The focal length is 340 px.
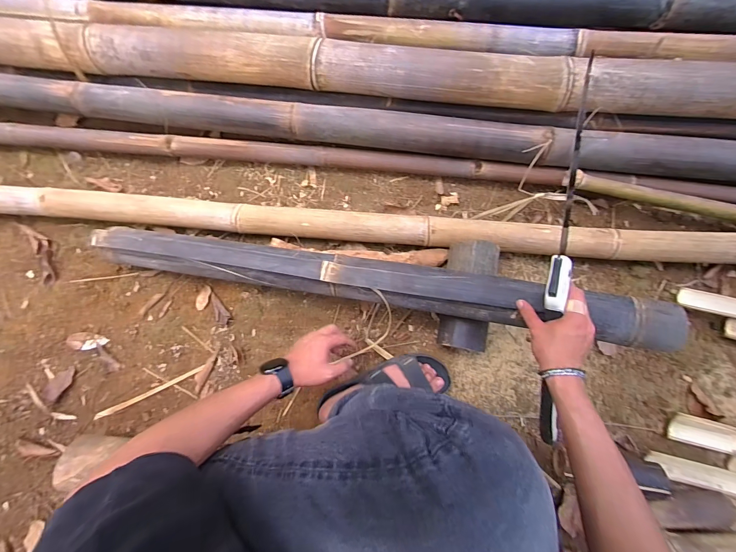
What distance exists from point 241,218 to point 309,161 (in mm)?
204

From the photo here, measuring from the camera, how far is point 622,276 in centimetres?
73.5

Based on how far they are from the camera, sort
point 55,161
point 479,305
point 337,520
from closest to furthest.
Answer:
point 337,520
point 479,305
point 55,161

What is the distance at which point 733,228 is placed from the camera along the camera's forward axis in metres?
0.72

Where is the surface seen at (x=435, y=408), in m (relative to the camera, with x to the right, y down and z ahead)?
(0.058, 0.114, 0.295)

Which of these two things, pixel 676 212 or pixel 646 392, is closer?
pixel 646 392

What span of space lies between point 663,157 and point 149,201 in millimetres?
1075

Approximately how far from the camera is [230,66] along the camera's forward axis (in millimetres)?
726

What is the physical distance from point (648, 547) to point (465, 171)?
670 millimetres

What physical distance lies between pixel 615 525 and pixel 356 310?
514mm

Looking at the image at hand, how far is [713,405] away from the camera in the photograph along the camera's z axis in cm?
65.6

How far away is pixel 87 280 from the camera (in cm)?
78.4

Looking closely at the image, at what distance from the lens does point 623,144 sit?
2.290 feet

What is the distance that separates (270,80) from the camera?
2.433ft

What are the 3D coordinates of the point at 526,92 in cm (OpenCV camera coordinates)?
(31.5, -36.3, 67.9)

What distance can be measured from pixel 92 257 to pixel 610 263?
1183 mm

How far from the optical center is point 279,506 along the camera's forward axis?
0.31m

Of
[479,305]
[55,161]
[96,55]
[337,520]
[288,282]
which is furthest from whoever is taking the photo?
[55,161]

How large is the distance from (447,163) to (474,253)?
0.793ft

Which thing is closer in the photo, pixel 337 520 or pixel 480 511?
pixel 480 511

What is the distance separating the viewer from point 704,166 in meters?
0.70

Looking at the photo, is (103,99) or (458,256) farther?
(103,99)

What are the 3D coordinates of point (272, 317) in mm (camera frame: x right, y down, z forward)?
(-208, 91, 749)
